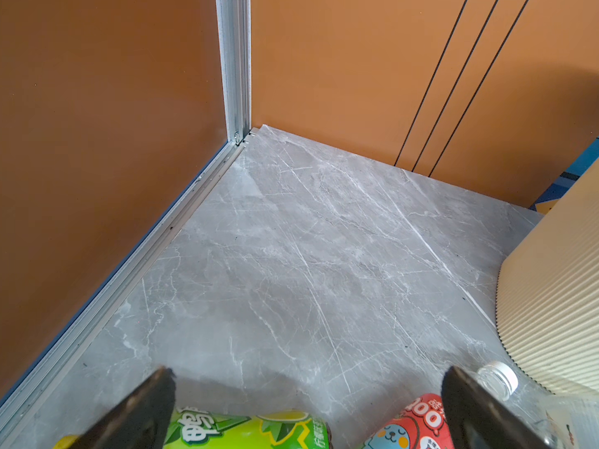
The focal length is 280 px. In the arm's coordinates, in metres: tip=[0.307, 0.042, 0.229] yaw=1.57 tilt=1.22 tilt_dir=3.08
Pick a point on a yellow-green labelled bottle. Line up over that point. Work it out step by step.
Yellow-green labelled bottle: pixel (239, 440)
Going straight down, the gripper lands at: (275, 447)
Error right in the picture ≈ -0.027 m
Error up in the picture ≈ 0.004 m
Picture right, in the arm's axes = (cos(yaw), sin(yaw)) = (cos(1.57), sin(1.57)) = (0.001, 1.000)
Picture up, in the arm's axes = (-sin(yaw), cos(yaw)) = (-1.000, 0.001)
Move = error right · picture right + error up · picture up = -0.027 · (0.001, 1.000) + 0.004 · (-1.000, 0.001) = (-0.004, -0.027) m
Goal = tip + move = (0.307, 0.042) + (-0.004, -0.027) = (0.303, 0.015) m
Distance to move = √((-0.004)² + (-0.027)²) = 0.027 m
Lined up before moving (within 0.02 m)? 0.027 ≥ 0.02, so no
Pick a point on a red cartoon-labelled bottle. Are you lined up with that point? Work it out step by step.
Red cartoon-labelled bottle: pixel (402, 440)
Going straight down, the gripper lands at: (275, 447)
Error right in the picture ≈ 0.104 m
Error up in the picture ≈ 0.006 m
Picture right, in the arm's axes = (cos(yaw), sin(yaw)) = (cos(1.57), sin(1.57)) = (0.001, 1.000)
Picture up, in the arm's axes = (-sin(yaw), cos(yaw)) = (-1.000, 0.001)
Move = error right · picture right + error up · picture up = 0.104 · (0.001, 1.000) + 0.006 · (-1.000, 0.001) = (-0.006, 0.104) m
Goal = tip + move = (0.307, 0.042) + (-0.006, 0.104) = (0.301, 0.146) m
Distance to move = √((-0.006)² + 0.104²) = 0.104 m
Lined up (within 0.02 m)? 0.104 ≥ 0.02, so no
